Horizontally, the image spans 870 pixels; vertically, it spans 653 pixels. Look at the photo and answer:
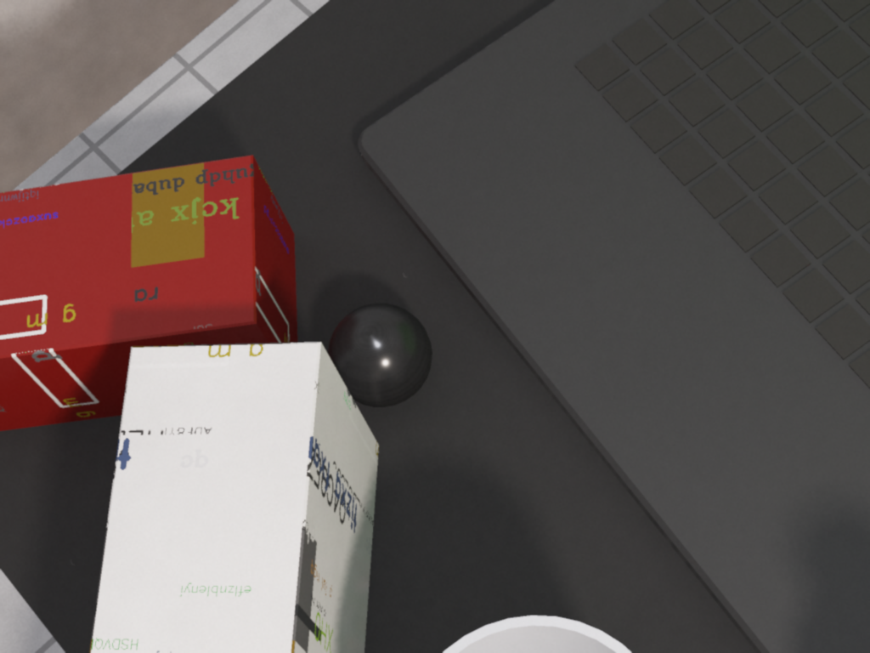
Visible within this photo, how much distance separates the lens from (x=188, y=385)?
1.911 ft

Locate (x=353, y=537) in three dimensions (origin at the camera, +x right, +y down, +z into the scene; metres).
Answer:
(-0.029, 0.076, 0.620)

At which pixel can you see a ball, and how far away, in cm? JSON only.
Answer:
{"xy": [381, 354], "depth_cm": 64.2}

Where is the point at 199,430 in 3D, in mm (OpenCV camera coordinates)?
(-78, 34, 575)

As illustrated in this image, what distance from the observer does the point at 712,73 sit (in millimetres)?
697

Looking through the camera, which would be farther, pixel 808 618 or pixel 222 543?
pixel 808 618

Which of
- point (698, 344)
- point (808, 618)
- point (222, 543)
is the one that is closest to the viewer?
point (222, 543)

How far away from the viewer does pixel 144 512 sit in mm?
566

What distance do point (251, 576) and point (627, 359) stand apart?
0.179 meters

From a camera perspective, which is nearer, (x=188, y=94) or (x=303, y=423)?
(x=303, y=423)

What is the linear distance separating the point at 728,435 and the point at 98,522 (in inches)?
9.63

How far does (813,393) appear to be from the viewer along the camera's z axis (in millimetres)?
634

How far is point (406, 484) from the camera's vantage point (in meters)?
0.660

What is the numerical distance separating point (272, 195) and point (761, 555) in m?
0.233

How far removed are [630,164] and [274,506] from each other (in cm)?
22.0

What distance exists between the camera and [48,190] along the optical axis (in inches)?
26.19

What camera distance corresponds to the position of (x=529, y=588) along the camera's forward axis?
0.634 meters

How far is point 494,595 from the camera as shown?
0.635 metres
